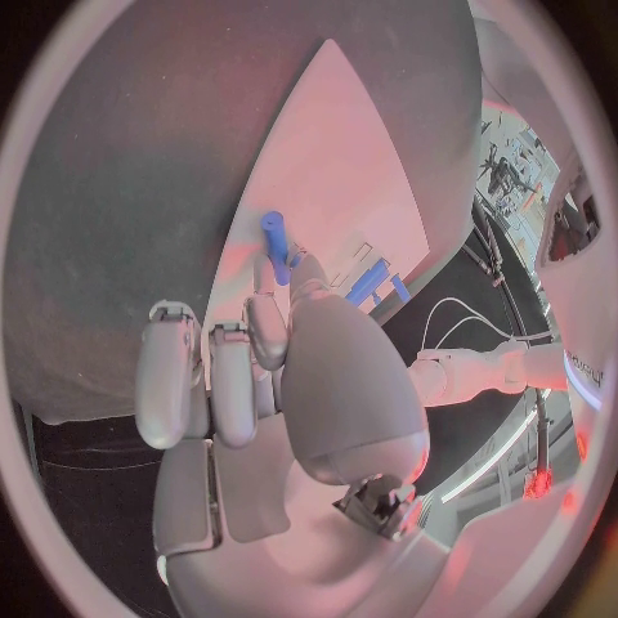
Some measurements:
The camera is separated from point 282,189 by 97 millimeters.
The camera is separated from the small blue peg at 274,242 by 110 millimeters.
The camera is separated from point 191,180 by 71 millimeters.
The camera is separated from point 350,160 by 100 millimeters.
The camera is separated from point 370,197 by 133 millimeters.
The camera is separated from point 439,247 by 358 millimeters.
